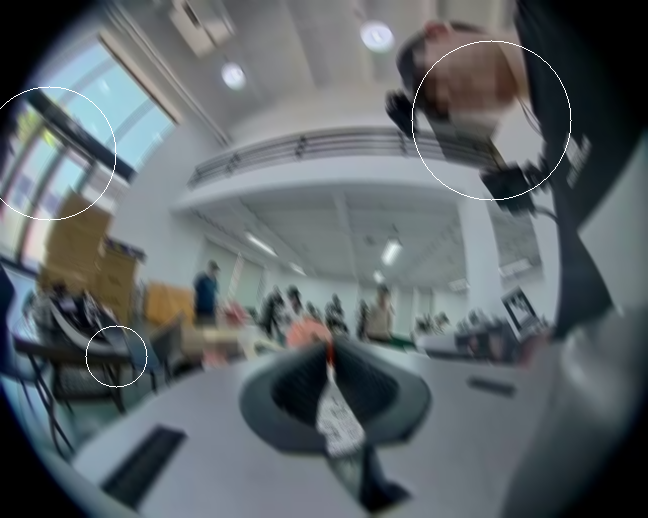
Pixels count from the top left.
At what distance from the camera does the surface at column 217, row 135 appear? 2.86 m
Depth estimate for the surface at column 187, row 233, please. 3.02 m
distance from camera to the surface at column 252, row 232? 3.64 m
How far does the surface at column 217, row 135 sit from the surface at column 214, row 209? 2.27 m
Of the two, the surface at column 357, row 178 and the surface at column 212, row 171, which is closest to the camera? The surface at column 357, row 178
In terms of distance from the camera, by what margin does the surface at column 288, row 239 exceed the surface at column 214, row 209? 1.06 m
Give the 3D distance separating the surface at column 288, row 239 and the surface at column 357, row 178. 2.86 m
